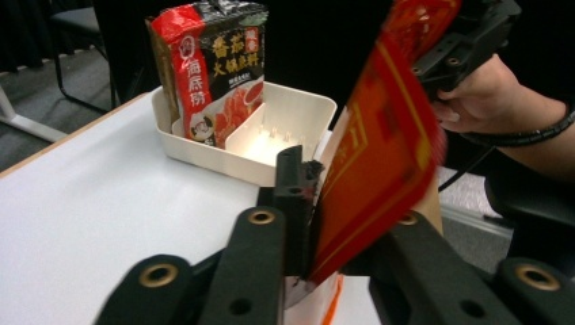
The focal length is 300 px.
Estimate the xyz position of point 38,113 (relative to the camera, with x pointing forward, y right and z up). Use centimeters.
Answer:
(152.8, -130.4, 26.1)

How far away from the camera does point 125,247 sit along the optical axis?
0.31m

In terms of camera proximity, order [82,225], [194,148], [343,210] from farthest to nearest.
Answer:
[194,148] > [82,225] > [343,210]

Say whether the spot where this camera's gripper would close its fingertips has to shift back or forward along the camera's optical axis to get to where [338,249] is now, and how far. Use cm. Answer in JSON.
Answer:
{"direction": "back", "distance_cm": 4.3}

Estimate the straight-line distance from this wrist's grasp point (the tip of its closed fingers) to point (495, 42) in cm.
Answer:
17.5

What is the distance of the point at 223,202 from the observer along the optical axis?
0.38 meters

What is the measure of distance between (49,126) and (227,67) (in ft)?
5.04

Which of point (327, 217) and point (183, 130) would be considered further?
point (183, 130)

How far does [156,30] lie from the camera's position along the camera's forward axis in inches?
12.96

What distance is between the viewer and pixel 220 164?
0.40m

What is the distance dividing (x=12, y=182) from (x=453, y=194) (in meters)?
1.52

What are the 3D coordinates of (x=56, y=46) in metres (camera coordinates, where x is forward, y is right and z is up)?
(1.760, -1.395, 0.702)

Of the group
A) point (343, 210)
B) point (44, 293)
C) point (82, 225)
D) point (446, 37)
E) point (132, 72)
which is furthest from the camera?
point (132, 72)

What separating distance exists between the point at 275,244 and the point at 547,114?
0.33 m

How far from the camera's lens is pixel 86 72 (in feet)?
6.31

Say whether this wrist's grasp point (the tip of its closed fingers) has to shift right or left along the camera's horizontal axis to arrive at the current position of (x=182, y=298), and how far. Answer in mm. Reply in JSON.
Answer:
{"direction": "left", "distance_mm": 28}

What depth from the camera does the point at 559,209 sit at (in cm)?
33.5

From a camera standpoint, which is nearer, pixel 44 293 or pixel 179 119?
pixel 44 293

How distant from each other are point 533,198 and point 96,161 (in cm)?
56.5

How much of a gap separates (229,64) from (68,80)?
6.412ft

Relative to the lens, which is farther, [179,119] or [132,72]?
[132,72]

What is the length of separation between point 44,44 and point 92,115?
32.50 inches

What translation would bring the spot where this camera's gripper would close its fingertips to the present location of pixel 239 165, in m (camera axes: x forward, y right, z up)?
(0.273, -0.073, 0.004)

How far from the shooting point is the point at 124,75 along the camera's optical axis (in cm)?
136.8

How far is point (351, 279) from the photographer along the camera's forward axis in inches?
12.37

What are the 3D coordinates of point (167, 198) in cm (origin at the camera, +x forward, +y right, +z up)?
(37.3, -15.2, -4.5)

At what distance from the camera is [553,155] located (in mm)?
311
